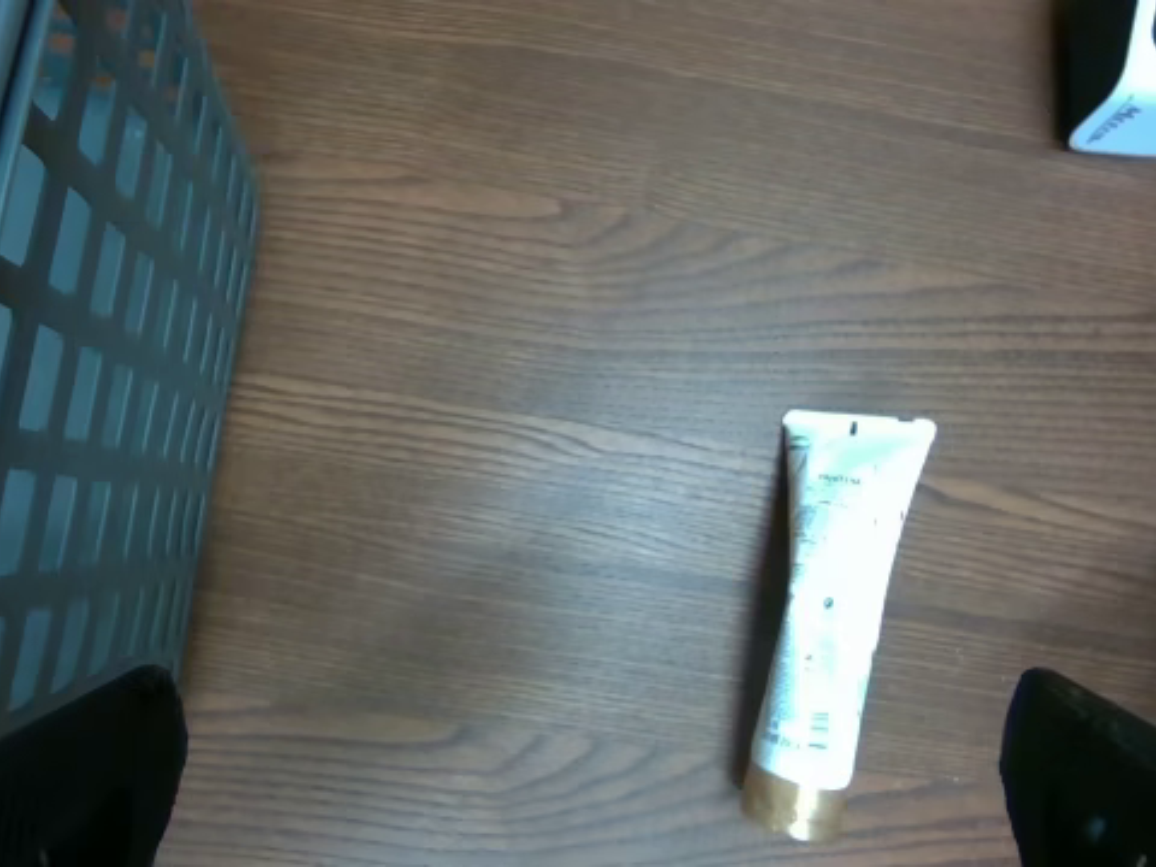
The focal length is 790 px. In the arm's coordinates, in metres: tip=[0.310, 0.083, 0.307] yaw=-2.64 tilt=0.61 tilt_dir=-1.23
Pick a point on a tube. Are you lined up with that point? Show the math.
Tube: pixel (853, 453)
Spot straight below the gripper: (509, 585)
Offset right in the image ≈ 0.174 m
Offset up in the image ≈ 0.069 m
Image right, in the arm's axes = (cos(yaw), sin(yaw)) = (cos(-2.64), sin(-2.64)) = (-0.877, -0.481)
Image up, in the arm's axes = (-sin(yaw), cos(yaw)) = (0.481, -0.877)
Move = offset right * image right + offset up * image up = 0.174 * (-0.877, -0.481) + 0.069 * (0.481, -0.877) = (-0.119, -0.144) m
New position = tip + move = (0.310, 0.083) + (-0.119, -0.144) = (0.191, -0.061) m
Distance to move = sqrt((-0.119)^2 + (-0.144)^2) = 0.187 m
Lined up (within 0.02 m)? 0.187 >= 0.02, so no
